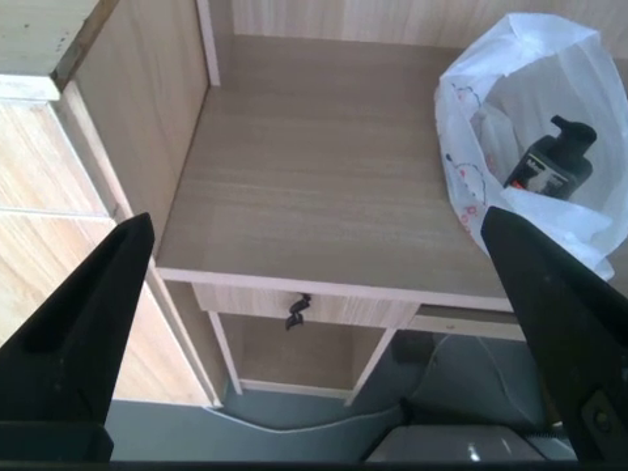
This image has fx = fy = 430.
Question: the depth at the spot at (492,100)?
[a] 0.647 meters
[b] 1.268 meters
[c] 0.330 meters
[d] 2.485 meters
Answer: [a] 0.647 meters

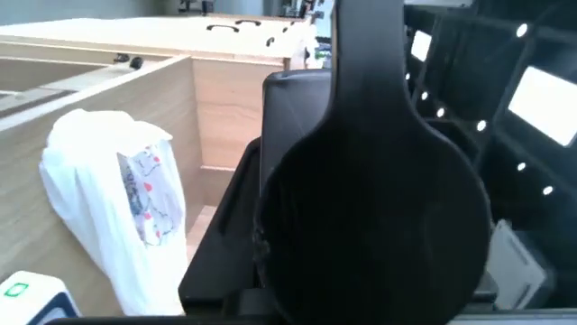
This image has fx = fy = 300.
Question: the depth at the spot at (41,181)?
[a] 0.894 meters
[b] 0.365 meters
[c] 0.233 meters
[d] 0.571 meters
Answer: [b] 0.365 meters

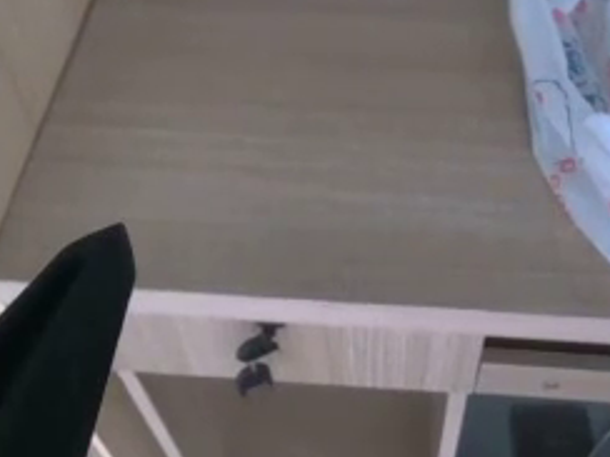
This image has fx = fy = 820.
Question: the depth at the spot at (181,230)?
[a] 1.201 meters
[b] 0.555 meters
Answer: [b] 0.555 meters

